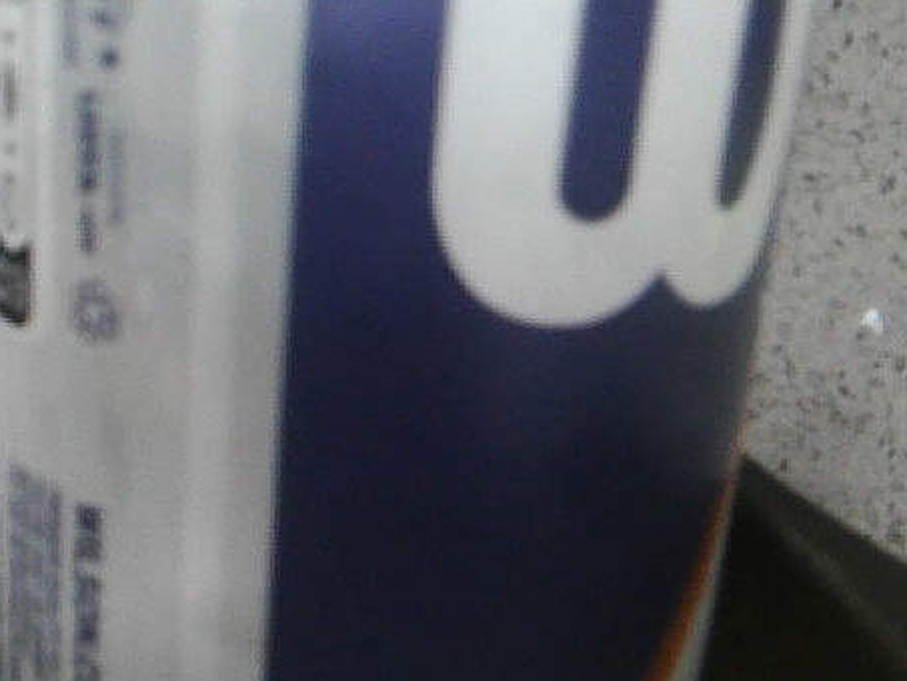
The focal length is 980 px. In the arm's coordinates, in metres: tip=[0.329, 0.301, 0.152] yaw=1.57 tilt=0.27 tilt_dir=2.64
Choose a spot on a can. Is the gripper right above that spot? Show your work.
Can: at (383, 81)
Where the gripper would land: (365, 498)
Offset right in the image ~ -0.005 m
Offset up in the image ~ 0.047 m
Image right, in the arm's axes = (cos(yaw), sin(yaw)) = (cos(1.57), sin(1.57)) = (0.001, 1.000)
Image up, in the arm's axes = (-sin(yaw), cos(yaw)) = (-1.000, 0.001)
Move = offset right * image right + offset up * image up = -0.005 * (0.001, 1.000) + 0.047 * (-1.000, 0.001) = (-0.047, -0.005) m
Goal = tip + move = (0.329, 0.301) + (-0.047, -0.005) = (0.282, 0.296) m
Distance to move = sqrt((-0.047)**2 + (-0.005)**2) = 0.047 m
Lined up (within 0.02 m)? 0.047 >= 0.02, so no
